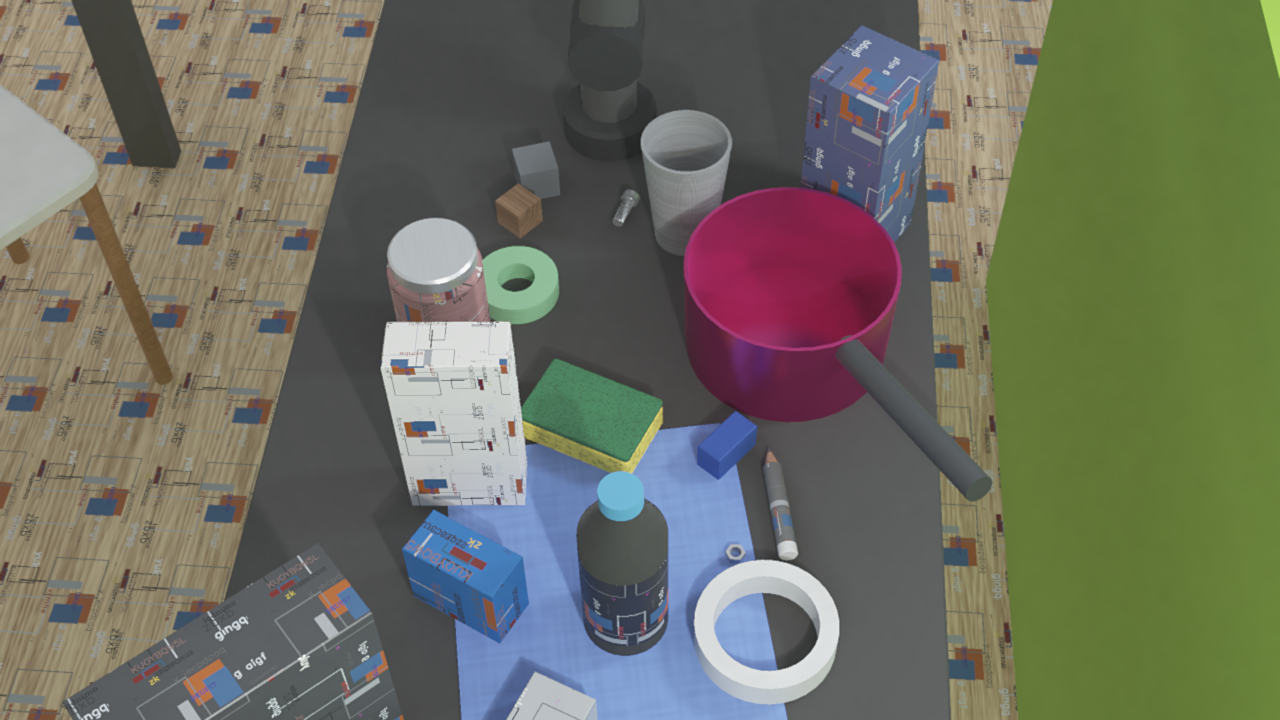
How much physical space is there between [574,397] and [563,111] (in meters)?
0.325

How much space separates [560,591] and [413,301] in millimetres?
252

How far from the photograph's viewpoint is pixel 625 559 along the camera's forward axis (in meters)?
1.055

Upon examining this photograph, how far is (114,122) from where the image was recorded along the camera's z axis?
2854mm

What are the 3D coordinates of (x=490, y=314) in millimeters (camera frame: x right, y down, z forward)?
(-125, -38, 1346)

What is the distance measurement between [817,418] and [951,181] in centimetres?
155.0

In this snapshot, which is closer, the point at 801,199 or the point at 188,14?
the point at 801,199

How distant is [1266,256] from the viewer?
1227 millimetres

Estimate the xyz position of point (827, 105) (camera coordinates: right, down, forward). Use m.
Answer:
(0.147, -0.200, 1.260)

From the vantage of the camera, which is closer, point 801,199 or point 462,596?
point 462,596

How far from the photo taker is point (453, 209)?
1.426 m

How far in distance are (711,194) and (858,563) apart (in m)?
0.333

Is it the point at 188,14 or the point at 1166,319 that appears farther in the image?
the point at 188,14

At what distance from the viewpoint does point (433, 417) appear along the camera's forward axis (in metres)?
1.140

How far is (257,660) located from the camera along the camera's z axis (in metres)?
0.909

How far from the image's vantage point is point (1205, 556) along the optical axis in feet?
4.403

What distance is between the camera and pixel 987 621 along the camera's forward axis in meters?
2.220

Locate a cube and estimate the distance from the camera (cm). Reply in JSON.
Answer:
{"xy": [519, 210], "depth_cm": 138.6}
